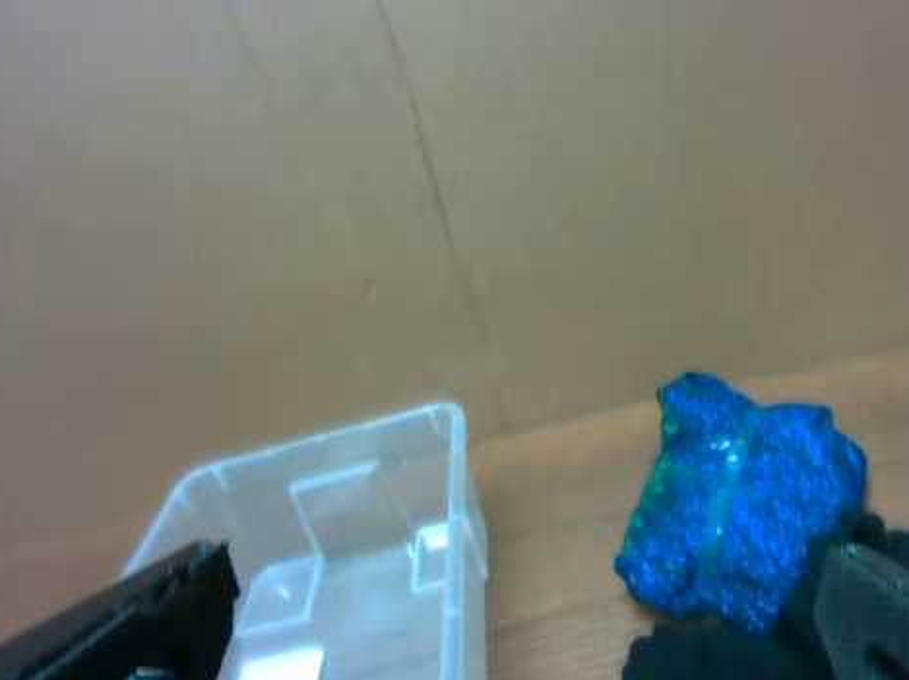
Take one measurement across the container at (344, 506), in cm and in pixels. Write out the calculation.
Physical size: about 28.4 cm
Edge pixels: (138, 550), (485, 550)
Size in the image = 485 - 138 = 347 px
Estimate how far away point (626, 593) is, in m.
0.509
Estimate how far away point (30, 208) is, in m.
0.634
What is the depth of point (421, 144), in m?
0.609
